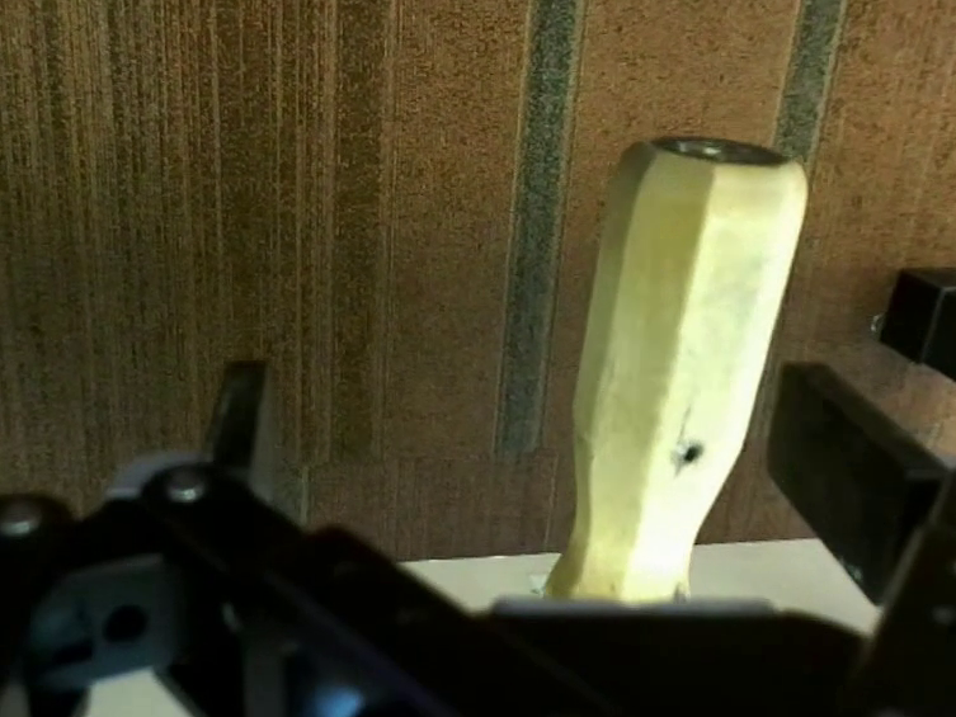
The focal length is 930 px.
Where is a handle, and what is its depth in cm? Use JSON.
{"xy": [684, 339], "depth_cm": 17.9}
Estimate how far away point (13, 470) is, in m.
1.11
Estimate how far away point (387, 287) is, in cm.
109.7
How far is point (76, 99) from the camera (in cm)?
96.1
